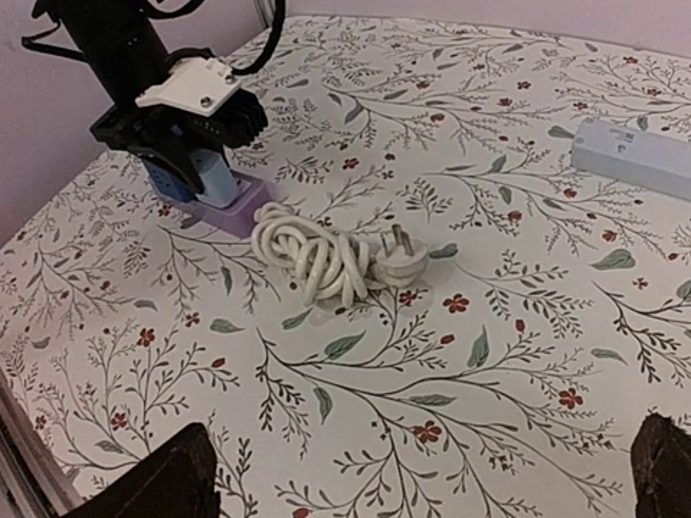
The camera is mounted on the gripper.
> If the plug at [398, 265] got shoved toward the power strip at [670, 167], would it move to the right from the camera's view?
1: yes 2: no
1
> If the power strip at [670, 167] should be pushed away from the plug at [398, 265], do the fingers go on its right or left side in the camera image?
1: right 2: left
2
